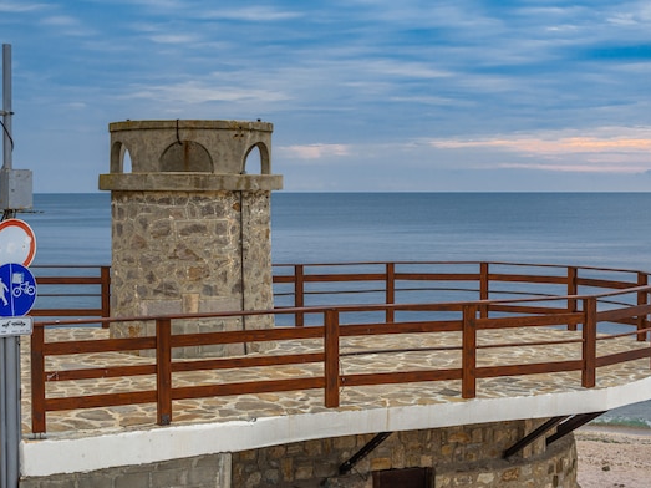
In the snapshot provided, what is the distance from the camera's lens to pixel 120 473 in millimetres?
8205

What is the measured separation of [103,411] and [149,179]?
3575 millimetres

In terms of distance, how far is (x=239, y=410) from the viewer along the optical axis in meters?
9.17

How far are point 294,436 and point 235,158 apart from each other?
4392mm

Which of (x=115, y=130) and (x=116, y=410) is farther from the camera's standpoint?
(x=115, y=130)

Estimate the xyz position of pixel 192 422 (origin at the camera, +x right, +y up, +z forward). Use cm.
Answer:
(-122, -164, 859)

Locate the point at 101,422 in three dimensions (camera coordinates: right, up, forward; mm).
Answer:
(-2087, -1664, 8693)

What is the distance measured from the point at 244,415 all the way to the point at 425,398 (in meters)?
1.92

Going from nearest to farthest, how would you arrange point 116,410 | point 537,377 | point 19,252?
point 19,252 → point 116,410 → point 537,377

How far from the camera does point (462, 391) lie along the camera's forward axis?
9564mm

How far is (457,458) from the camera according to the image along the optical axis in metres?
10.6

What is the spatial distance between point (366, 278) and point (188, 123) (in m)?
3.80

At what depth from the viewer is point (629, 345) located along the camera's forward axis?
44.2ft

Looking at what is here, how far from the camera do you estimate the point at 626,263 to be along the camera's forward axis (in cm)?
7265

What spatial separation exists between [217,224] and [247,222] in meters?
0.46

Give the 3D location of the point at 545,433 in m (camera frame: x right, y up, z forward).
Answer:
(2.76, -2.38, 11.77)

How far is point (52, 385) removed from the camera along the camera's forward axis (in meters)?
10.4

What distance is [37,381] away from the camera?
809 cm

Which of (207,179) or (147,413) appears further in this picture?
(207,179)

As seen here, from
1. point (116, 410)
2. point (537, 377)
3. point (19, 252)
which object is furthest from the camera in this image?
point (537, 377)

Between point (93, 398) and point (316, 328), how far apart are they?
2208 millimetres

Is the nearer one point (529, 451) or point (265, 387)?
point (265, 387)

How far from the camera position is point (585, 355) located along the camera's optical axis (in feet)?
33.4
